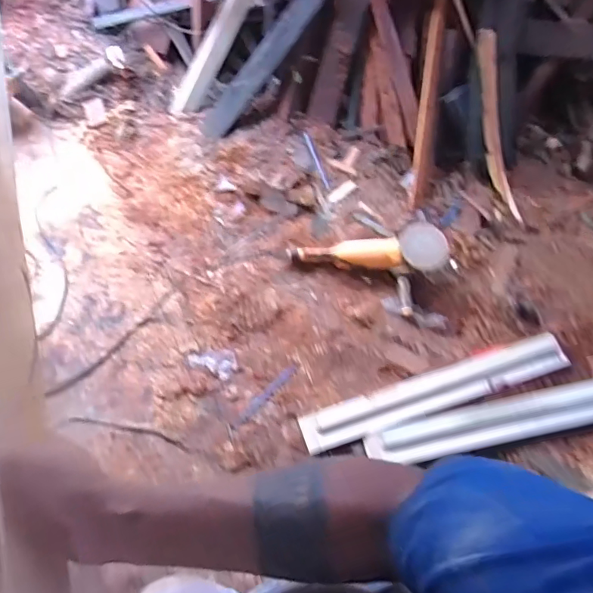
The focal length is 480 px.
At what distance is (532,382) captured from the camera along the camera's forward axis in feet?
5.261

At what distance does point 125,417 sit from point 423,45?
173.8 centimetres

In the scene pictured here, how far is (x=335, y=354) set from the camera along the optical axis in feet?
5.070

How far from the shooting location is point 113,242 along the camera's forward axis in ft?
5.467

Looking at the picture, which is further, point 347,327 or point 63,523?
point 347,327

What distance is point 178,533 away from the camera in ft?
1.204

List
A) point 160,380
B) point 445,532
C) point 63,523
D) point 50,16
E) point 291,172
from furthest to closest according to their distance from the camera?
point 50,16 > point 291,172 > point 160,380 > point 63,523 > point 445,532

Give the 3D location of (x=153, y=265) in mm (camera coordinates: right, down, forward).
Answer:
(-510, -109, 1640)

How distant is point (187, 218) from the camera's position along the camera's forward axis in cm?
171.4

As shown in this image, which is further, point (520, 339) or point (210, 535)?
point (520, 339)

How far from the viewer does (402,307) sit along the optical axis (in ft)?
5.298

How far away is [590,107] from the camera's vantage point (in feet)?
7.339

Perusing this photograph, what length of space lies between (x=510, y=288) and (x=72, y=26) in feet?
6.848

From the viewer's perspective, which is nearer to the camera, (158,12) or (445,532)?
(445,532)

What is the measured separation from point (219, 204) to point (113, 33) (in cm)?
100.8

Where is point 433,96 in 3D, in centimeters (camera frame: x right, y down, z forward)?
(51.4, -76.7, 184.3)

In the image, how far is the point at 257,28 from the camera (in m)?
1.829

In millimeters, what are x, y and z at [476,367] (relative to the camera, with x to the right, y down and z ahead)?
(540, 209, 1564)

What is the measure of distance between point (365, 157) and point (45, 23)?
1.532 meters

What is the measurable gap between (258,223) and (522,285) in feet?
3.023

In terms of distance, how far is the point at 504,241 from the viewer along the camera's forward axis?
181.3 cm

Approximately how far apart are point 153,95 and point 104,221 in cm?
64.4

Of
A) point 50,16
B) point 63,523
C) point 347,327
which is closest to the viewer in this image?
point 63,523
